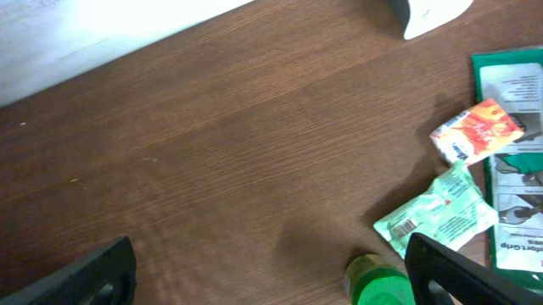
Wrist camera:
Would the green package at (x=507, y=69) have to move rightward in the picture to reach its centre?
no
If you cut the photo in half but wanted to keep the packet at (x=450, y=214), which half would you keep, right or left?
right
In a coordinate system for this image where y increases upward, would the green package get a lower y value than the packet at (x=450, y=214)?
no
If this photo were flipped horizontally, would the green package appear on the left or right side of the gripper?
left
Which way should the gripper drift, right or left, to bump into the packet at (x=450, y=214)?
right
